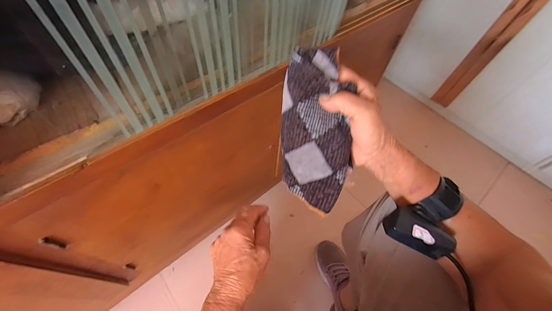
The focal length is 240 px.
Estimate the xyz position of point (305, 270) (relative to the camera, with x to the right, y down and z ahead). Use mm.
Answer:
(86, 335, 699)

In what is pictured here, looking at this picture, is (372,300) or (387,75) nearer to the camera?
(372,300)

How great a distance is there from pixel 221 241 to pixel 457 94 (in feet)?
3.594

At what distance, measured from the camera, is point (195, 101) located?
1.010ft

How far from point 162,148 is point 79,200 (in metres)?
0.105

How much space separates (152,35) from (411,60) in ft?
3.808

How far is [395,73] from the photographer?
45.49 inches

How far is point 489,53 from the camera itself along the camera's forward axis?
2.771 ft

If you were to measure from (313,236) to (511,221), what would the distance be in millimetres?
949

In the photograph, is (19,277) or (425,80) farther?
(425,80)

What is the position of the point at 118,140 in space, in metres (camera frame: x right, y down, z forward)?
(-0.176, -0.016, 0.267)

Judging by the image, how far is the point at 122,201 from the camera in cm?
32.4

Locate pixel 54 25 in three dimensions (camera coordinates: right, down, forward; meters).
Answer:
(-0.157, -0.091, 0.169)

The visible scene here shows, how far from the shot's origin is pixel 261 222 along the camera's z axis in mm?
332

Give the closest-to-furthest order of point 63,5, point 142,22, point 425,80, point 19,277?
point 63,5 < point 142,22 < point 19,277 < point 425,80

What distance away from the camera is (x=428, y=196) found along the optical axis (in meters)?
0.273

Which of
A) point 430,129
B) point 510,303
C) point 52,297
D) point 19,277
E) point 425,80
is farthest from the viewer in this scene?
point 430,129

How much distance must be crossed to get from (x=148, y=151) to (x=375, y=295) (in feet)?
1.265

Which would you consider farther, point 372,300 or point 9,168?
point 372,300

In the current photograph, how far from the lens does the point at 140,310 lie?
2.093 ft

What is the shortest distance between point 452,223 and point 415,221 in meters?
0.051

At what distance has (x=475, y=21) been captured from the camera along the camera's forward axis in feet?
2.689

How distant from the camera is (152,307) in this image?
644mm
